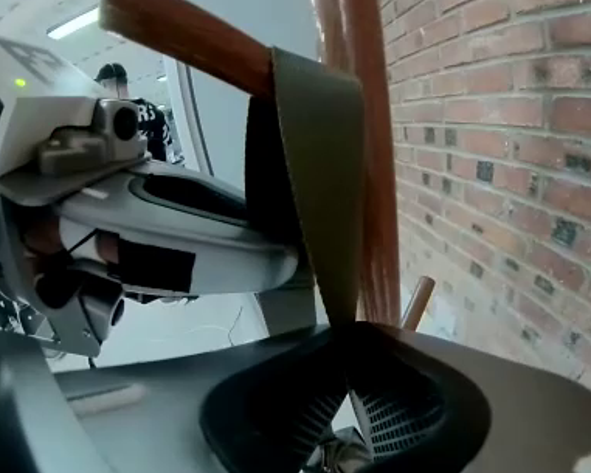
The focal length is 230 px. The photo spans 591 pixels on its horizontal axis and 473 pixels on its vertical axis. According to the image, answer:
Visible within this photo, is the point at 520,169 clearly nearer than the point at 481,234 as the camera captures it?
Yes

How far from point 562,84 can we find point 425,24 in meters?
0.342

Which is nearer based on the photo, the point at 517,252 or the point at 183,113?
the point at 517,252

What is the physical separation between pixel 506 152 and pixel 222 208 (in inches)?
16.85

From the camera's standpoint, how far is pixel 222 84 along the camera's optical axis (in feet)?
1.805

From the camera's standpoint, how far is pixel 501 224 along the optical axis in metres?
0.325

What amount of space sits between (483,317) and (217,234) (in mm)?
622

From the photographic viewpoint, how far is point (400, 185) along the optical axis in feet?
2.237

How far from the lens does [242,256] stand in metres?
0.096

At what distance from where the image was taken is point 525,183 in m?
0.252

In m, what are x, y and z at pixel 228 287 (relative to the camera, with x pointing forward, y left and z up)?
(0.101, 0.028, -0.021)

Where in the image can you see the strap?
[320, 174]

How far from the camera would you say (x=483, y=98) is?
280 millimetres

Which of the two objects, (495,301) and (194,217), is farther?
(495,301)

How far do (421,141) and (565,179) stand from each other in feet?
1.218

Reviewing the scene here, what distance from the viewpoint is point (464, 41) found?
0.864 ft

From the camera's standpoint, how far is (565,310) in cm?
21.5

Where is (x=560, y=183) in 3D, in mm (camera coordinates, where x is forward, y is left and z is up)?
(189, -365, 68)
